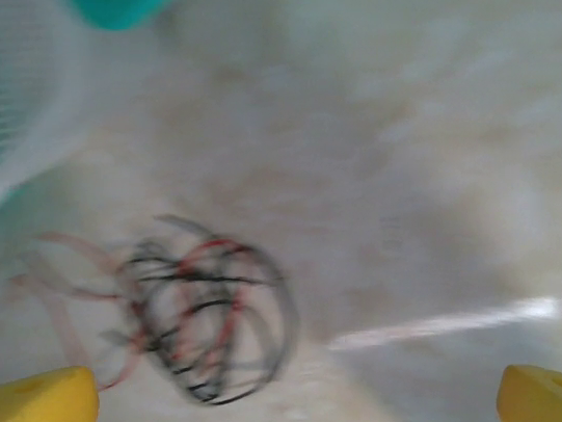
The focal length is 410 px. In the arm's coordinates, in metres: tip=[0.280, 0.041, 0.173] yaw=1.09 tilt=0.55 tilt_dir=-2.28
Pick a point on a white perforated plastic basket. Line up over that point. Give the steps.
White perforated plastic basket: pixel (17, 68)
Going straight down, the gripper lands at: (446, 214)
Offset right in the image ≈ -0.377 m
Offset up in the image ≈ 0.087 m
Image right, in the arm's axes = (cos(yaw), sin(yaw)) = (cos(1.09), sin(1.09)) = (0.462, 0.887)
Image up, in the arm's axes = (-sin(yaw), cos(yaw)) = (-0.887, 0.462)
Move = offset right × image right + offset up × image up = -0.377 × (0.462, 0.887) + 0.087 × (-0.887, 0.462) = (-0.251, -0.294) m
New position = tip + move = (0.280, 0.041) + (-0.251, -0.294) = (0.029, -0.253) m
Distance to move = √((-0.251)² + (-0.294)²) = 0.387 m
Already lined up (within 0.02 m)? 0.387 ≥ 0.02, so no
